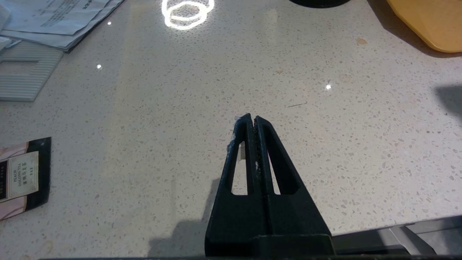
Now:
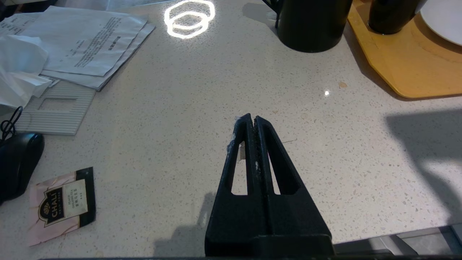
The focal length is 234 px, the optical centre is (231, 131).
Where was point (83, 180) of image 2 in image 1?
[36, 153]
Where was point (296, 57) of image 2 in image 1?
[303, 13]
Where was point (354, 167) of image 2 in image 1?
[382, 135]
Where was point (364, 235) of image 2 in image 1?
[400, 220]
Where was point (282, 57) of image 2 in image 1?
[286, 14]
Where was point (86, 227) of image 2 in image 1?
[35, 211]
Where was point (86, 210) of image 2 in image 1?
[36, 189]
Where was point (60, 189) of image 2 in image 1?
[4, 163]
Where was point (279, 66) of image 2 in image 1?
[283, 23]
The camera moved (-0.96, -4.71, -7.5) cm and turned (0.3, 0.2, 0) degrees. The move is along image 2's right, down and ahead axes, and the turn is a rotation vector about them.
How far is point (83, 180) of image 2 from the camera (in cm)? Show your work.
Match in image 1: (36, 153)
Lens distortion: small
With the camera's turn undone = (36, 153) rotated by (-0.3, -0.2, 0) degrees = (35, 154)
Disparity in x = 35 − 83 = -48 px
Pixels from centre = 35 − 231 = -196 px
Depth = (focal length × move right − pixels from centre × move ahead) / disparity = (234 × (-0.96) − (-196) × (-7.5)) / (-48) = (-224.64 − 1470) / (-48) = -1694.64 / (-48) = 35.3 cm
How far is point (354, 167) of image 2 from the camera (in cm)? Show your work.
Match in image 1: (382, 135)
Lens distortion: small
With the camera's turn undone = (382, 135) rotated by (-0.3, -0.2, 0) degrees = (381, 136)
Disparity in y = 136 − 167 = -31 px
Pixels from centre = 136 − 131 = 5 px
Depth = (focal length × move down − pixels from centre × move ahead) / disparity = (234 × (-4.71) − 5 × (-7.5)) / (-31) = (-1102.14 − (-37.5)) / (-31) = -1064.64 / (-31) = 34.3 cm
